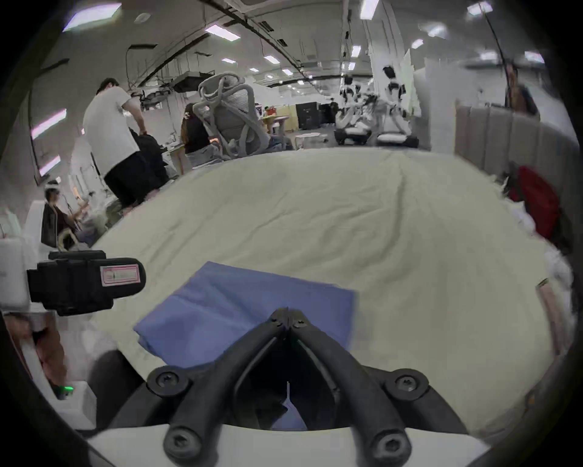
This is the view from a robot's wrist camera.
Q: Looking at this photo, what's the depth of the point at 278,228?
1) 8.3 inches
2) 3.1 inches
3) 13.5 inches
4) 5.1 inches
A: 3
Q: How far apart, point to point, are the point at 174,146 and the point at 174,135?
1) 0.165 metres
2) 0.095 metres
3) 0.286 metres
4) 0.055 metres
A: 3
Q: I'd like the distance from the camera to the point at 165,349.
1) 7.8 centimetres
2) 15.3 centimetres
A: 2
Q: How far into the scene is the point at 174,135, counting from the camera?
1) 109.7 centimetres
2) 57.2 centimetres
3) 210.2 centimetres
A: 3
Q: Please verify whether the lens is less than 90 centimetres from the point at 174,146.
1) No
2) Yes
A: 1
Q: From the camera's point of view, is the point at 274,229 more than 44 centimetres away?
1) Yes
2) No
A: 2
